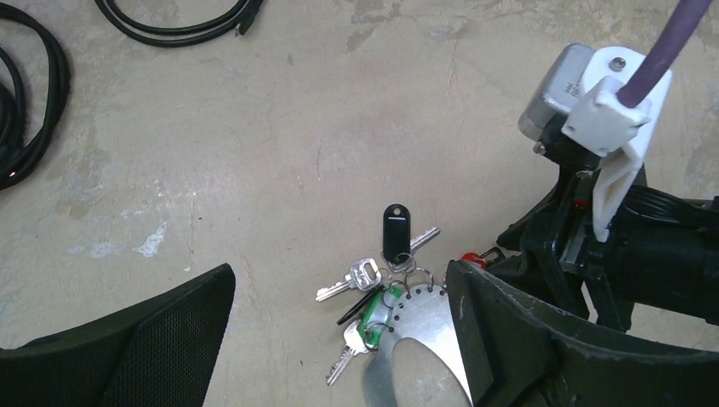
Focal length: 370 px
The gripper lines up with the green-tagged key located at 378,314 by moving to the right.
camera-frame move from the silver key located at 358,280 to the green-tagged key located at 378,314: 16 mm to the right, 25 mm down and 7 mm back
